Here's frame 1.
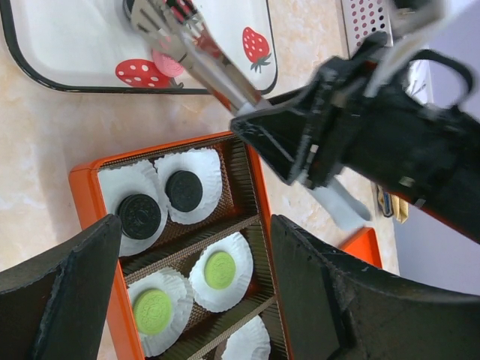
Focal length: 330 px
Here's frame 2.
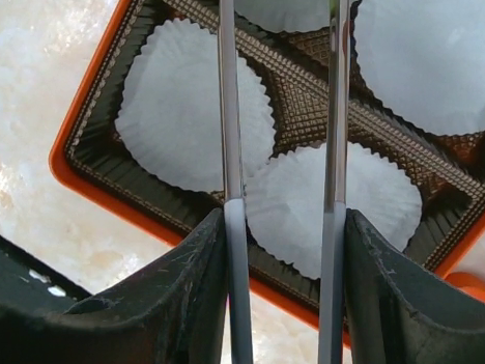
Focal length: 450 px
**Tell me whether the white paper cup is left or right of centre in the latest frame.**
right

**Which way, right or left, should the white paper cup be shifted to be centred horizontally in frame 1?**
right

